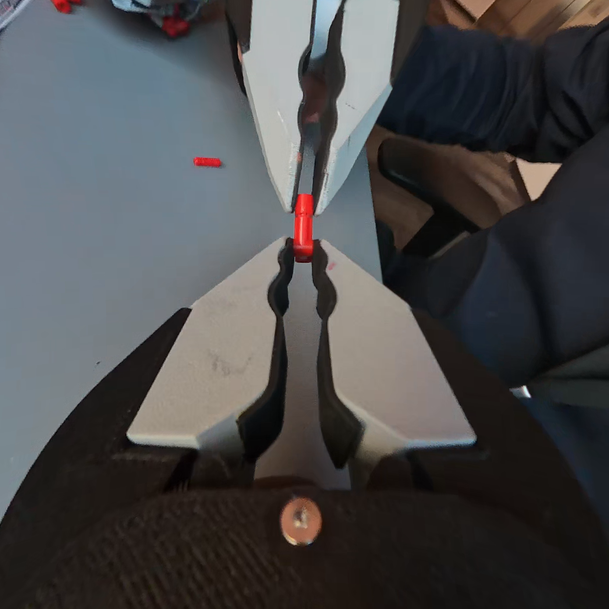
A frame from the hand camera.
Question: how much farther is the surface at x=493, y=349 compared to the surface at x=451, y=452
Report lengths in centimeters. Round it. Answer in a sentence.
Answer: From the viewpoint, the surface at x=493, y=349 is farther than the surface at x=451, y=452 by approximately 18 centimetres.

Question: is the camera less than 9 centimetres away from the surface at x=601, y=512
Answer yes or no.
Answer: no

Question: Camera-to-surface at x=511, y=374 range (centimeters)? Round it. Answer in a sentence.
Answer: The camera sees the surface at x=511, y=374 at a depth of 24 centimetres.

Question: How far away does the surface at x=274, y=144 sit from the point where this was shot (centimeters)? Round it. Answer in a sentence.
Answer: The surface at x=274, y=144 lies at roughly 13 centimetres from the camera.

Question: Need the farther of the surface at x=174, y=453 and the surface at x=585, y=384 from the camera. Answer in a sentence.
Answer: Ranking the surface at x=174, y=453 and the surface at x=585, y=384 by depth, the farther comes out as the surface at x=585, y=384.

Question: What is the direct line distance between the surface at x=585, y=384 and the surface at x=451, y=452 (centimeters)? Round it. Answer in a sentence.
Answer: Taking depth into account, the surface at x=585, y=384 and the surface at x=451, y=452 are 19 centimetres apart.

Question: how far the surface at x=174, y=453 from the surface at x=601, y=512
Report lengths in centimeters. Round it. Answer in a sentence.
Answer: The vector from the surface at x=174, y=453 to the surface at x=601, y=512 has a length of 23 centimetres.

